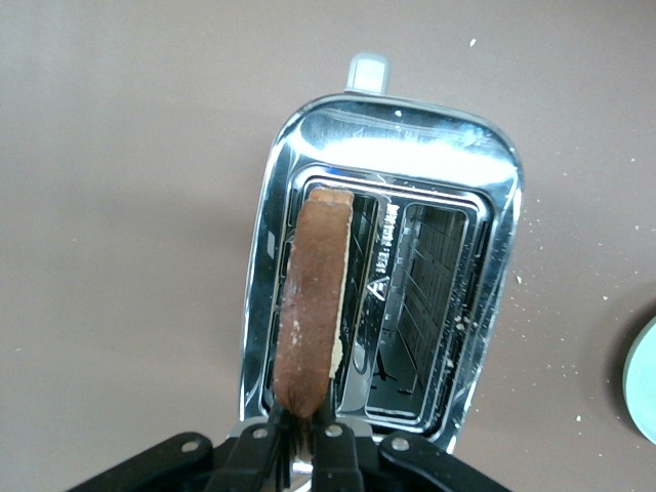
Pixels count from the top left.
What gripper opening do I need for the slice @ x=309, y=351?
1.8 centimeters

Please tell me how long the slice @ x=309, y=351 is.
7.6 centimeters

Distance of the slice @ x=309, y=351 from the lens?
12.3 centimeters

